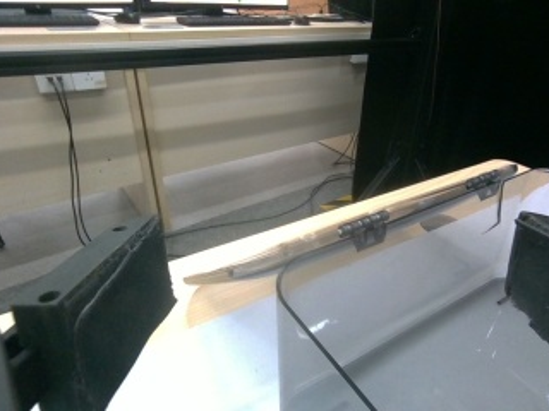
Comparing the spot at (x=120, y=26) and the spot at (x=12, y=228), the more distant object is the spot at (x=12, y=228).
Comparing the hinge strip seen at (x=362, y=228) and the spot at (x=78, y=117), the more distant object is the spot at (x=78, y=117).
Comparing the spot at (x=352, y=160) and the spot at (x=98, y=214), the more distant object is the spot at (x=352, y=160).
